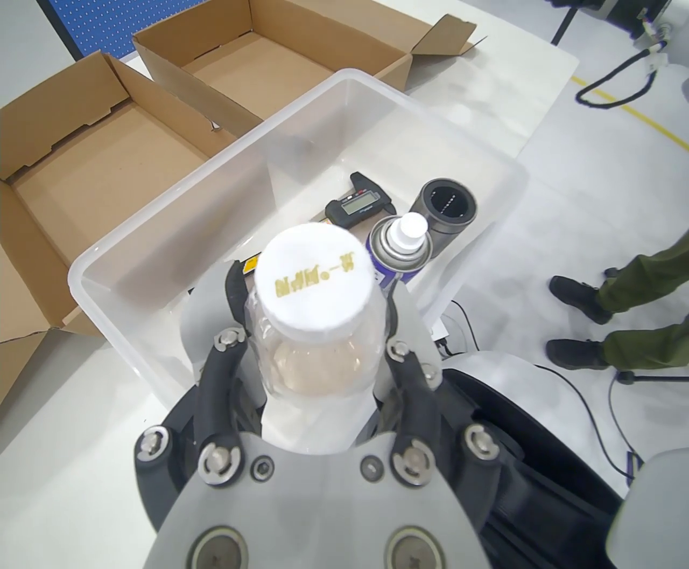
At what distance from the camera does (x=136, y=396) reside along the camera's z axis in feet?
0.72

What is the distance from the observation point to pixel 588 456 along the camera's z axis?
1.721 ft

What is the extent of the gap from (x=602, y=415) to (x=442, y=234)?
1.27 meters

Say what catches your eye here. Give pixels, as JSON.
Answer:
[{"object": "clear bin", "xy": [160, 226]}]

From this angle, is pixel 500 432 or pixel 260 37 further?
pixel 500 432

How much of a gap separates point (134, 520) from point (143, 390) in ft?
0.33

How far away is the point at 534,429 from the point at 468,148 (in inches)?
26.61

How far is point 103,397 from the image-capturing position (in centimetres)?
21.9

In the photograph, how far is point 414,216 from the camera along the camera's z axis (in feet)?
0.51

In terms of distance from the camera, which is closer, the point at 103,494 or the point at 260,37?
the point at 103,494

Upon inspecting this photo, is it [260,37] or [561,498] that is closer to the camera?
[260,37]

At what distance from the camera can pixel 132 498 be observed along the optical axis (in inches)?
7.58

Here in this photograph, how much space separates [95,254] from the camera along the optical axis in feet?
0.52

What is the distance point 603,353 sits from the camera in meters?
0.86

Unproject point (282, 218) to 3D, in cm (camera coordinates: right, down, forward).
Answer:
(-4.9, -7.7, 29.0)

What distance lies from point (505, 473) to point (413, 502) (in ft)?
2.54

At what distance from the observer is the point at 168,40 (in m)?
0.35

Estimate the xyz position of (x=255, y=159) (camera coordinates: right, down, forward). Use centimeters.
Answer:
(-6.0, -11.0, 21.9)
